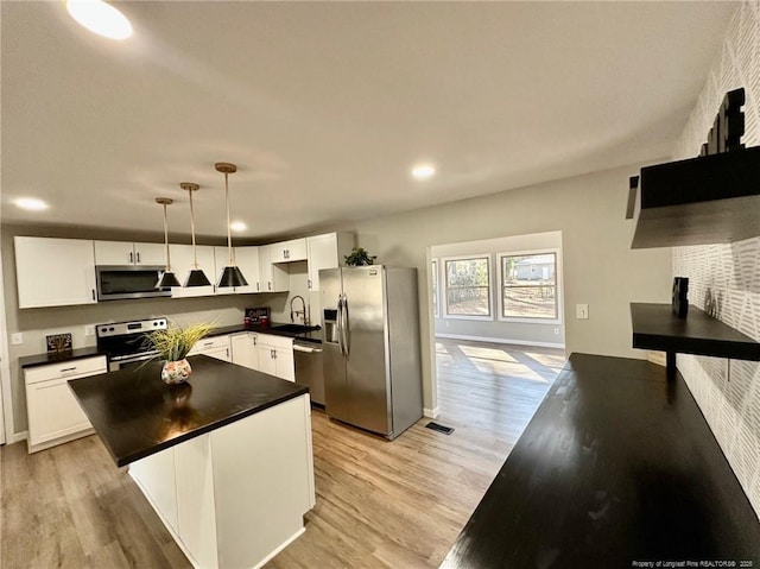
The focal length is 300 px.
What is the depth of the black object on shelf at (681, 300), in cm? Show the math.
Endpoints: (680, 276), (679, 318)
Physical size ~ 16.5 cm
Size in the image = sqrt((680 - 679)**2 + (318 - 276)**2) = 42 px
Depth = focal length * physical size / size in the image = 300 * 16.5 / 42 = 117.9 cm
